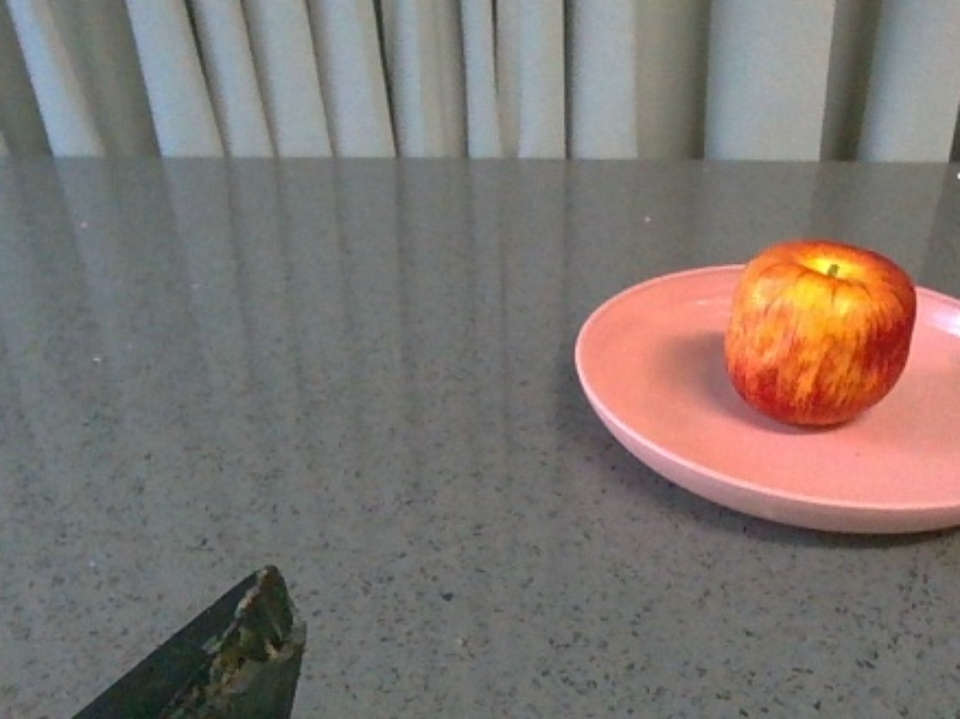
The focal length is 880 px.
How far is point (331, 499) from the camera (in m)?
0.310
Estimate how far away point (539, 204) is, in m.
0.617
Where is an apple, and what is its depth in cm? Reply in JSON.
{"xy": [818, 333], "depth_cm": 30.6}
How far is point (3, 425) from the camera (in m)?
0.356
